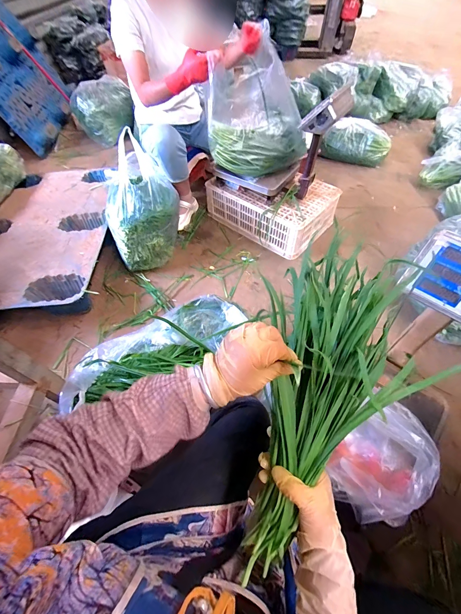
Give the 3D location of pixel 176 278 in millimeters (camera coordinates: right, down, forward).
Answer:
(-247, -127, 1214)

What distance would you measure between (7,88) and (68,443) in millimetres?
2381

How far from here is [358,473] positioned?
0.50 metres

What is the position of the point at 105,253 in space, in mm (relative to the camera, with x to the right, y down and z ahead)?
(-598, -254, 1277)

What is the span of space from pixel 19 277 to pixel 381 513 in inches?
51.42

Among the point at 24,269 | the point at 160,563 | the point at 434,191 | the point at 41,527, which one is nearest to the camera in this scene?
the point at 41,527

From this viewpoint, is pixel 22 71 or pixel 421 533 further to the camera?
pixel 22 71

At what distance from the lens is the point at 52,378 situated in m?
0.76

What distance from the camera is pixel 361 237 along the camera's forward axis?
1.36 meters

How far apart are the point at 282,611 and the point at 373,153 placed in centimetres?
201.1

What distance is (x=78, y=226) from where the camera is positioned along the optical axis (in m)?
1.26

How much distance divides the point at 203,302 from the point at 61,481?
2.126 ft

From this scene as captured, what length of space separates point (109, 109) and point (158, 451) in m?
2.23

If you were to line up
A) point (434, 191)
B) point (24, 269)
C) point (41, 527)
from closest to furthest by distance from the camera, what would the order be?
point (41, 527) → point (24, 269) → point (434, 191)

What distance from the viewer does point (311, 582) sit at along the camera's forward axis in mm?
304

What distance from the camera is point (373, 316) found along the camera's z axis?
343 millimetres

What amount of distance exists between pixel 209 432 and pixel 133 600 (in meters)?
0.29

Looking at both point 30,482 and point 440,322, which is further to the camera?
point 440,322

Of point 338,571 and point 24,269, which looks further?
point 24,269

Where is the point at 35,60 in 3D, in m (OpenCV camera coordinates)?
(-1.382, -1.744, 1.897)

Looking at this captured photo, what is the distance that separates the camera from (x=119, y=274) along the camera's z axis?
1270mm

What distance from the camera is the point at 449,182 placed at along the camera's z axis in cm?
146.4

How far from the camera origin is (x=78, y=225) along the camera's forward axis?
126.5 centimetres
